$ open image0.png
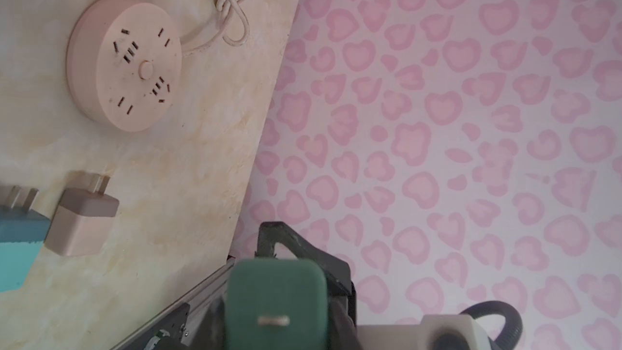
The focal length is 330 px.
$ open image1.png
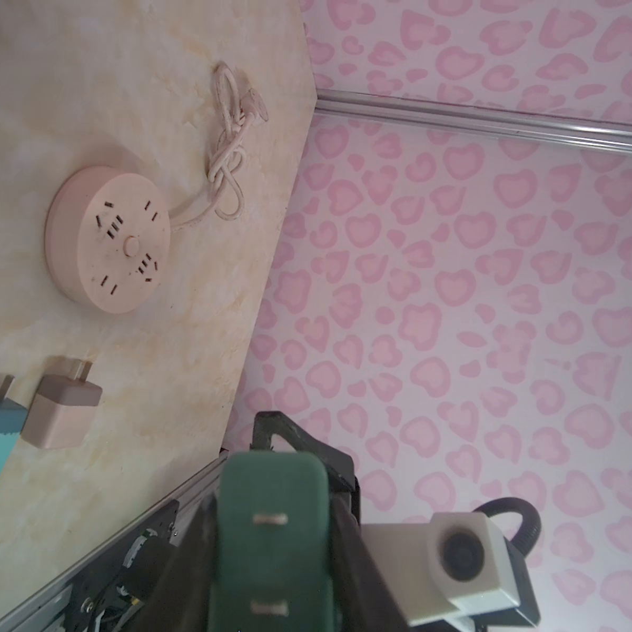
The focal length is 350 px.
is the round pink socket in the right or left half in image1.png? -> Left
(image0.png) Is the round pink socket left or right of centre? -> Left
